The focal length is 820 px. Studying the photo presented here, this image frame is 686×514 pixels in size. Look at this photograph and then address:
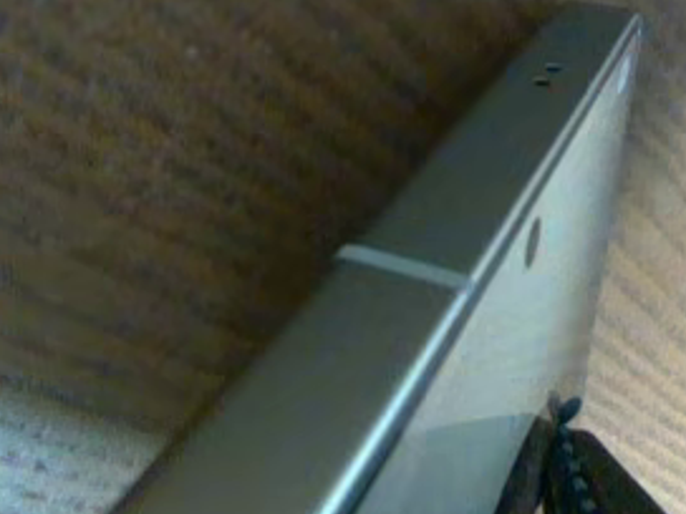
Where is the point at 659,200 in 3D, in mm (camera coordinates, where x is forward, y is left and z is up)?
(106, -42, 8)

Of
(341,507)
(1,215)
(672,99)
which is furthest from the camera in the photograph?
(672,99)

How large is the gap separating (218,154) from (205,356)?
0.024m

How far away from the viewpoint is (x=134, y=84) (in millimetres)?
71

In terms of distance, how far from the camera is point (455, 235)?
67mm

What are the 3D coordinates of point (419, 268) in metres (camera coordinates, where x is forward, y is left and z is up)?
(0.065, -0.006, -0.001)

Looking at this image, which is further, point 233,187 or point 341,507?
point 233,187

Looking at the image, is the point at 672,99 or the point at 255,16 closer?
the point at 255,16

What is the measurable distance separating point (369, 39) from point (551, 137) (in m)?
0.020

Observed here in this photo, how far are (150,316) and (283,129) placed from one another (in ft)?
0.076

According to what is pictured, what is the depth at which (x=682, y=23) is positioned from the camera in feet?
0.297

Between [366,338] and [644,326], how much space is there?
0.073 metres

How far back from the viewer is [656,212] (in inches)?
4.21

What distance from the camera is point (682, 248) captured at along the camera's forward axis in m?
0.113

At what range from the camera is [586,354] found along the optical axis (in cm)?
11.4

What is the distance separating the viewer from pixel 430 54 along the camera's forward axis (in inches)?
3.16

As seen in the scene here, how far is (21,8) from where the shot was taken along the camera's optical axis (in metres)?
0.065

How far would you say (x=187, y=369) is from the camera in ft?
0.298

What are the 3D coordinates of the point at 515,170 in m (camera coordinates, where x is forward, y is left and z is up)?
(0.071, -0.015, 0.008)

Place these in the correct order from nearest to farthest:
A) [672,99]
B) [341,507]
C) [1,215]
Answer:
[341,507]
[1,215]
[672,99]

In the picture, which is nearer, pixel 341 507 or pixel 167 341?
pixel 341 507

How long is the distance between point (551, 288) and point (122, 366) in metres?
0.045

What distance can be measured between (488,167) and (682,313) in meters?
0.066
